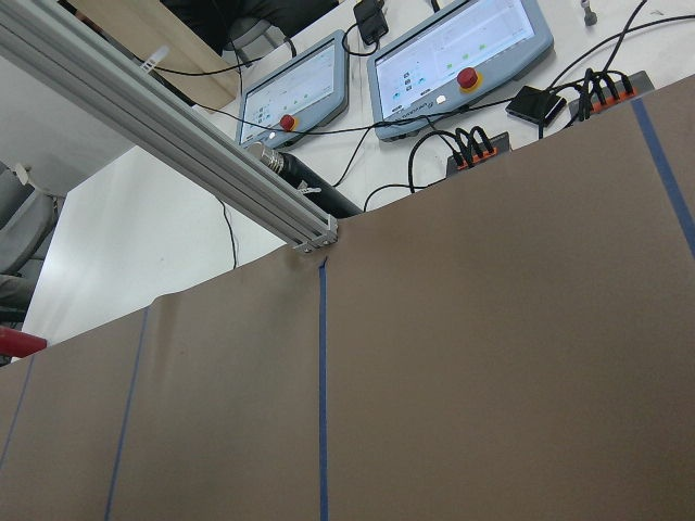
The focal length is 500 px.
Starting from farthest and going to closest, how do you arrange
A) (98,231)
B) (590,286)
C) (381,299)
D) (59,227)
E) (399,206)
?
(59,227)
(98,231)
(399,206)
(381,299)
(590,286)

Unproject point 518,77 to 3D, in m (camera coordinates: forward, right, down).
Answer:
(0.733, 0.248, -0.265)

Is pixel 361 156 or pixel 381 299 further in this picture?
pixel 361 156

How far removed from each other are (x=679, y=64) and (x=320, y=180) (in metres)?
0.47

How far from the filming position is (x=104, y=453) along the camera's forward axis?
0.79m

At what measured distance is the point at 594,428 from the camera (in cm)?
41.0

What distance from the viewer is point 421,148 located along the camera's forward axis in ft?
2.63

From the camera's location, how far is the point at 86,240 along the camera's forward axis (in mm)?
1441

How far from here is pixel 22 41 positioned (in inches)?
15.95

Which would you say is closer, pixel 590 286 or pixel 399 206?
pixel 590 286

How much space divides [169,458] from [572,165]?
0.63m

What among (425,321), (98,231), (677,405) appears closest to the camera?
(677,405)

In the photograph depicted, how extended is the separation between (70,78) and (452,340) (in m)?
0.43

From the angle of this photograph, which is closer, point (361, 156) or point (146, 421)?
point (146, 421)

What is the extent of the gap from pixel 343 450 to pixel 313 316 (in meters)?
0.17

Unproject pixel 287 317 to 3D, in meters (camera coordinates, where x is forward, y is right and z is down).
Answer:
(0.674, -0.083, 0.079)

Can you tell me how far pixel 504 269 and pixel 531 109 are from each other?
295mm

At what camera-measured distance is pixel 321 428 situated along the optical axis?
1.866ft

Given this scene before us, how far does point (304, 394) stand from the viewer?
604mm

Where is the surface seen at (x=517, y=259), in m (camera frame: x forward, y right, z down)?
(0.512, 0.172, 0.001)

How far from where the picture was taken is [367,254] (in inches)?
24.94

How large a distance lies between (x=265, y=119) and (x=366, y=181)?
1.139ft

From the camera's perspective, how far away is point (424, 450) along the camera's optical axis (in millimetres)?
487
